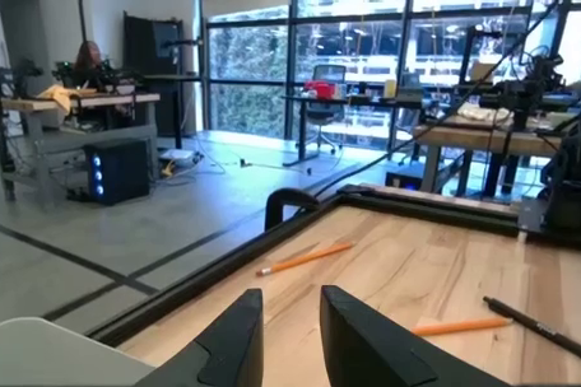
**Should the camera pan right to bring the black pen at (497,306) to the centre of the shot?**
Yes

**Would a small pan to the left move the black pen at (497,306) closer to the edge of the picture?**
Yes

